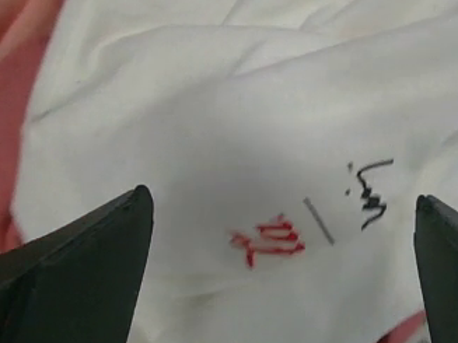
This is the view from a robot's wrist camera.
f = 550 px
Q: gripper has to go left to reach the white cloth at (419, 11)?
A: nope
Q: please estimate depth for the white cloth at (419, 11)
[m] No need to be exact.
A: 0.19
